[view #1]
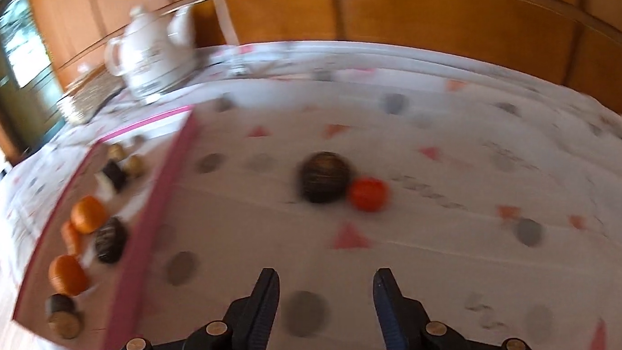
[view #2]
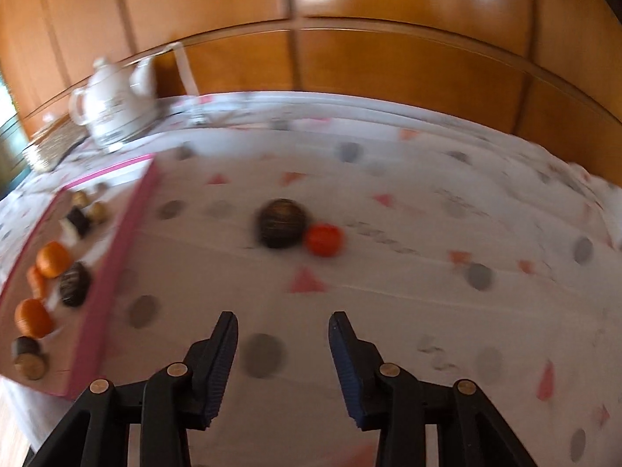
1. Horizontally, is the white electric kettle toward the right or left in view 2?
Left
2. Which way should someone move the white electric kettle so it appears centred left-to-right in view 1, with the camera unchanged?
Right
